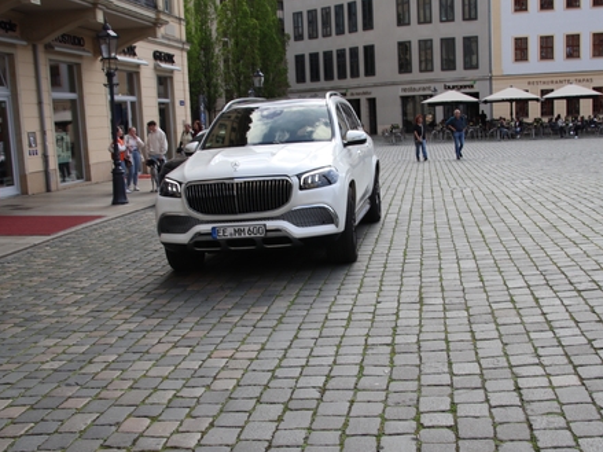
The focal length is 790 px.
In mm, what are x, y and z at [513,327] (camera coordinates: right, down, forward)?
(1583, 761, 5854)

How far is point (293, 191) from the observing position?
7.94 metres

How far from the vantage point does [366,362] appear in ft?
17.2

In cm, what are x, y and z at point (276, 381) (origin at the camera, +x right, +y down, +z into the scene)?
(-16, 98, 496)

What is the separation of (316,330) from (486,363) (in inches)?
60.3

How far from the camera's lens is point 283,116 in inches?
385

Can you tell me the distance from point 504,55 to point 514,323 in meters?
57.8

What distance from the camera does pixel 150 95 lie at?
29.2 meters

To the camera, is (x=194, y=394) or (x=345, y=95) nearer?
(x=194, y=394)

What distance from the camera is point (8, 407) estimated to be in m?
4.80

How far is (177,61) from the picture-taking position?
106 feet

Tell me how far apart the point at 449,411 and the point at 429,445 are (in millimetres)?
478

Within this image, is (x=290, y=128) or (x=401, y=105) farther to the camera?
(x=401, y=105)

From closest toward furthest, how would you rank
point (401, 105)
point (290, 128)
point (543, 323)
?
1. point (543, 323)
2. point (290, 128)
3. point (401, 105)

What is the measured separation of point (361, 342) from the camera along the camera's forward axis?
571 centimetres

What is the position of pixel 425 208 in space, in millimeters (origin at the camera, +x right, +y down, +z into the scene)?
(2123, -306, 13505)

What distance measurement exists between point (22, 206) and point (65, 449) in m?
14.3

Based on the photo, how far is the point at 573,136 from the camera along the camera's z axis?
4379 centimetres

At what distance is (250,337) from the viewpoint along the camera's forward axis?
6.05 meters

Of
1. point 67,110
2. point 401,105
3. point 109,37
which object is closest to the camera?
point 109,37

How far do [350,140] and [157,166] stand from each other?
12543 millimetres

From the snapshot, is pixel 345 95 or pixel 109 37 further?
pixel 345 95

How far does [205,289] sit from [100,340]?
1834mm
